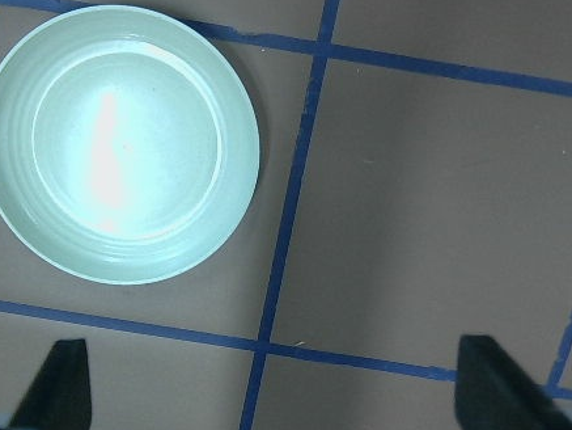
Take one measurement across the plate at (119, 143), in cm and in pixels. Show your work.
Actual span: about 19.7 cm
Edge pixels: (119, 5), (119, 283)
Apparent span = 283 - 5 = 278 px
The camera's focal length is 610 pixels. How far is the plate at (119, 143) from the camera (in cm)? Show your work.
Distance = focal length * actual span / apparent span = 610 * 19.7 / 278 = 43.2 cm
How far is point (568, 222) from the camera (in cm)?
46.0
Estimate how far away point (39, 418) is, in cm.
11.0
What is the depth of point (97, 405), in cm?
51.6
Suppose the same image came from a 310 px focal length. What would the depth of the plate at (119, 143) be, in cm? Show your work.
Distance = focal length * actual span / apparent span = 310 * 19.7 / 278 = 22.0 cm
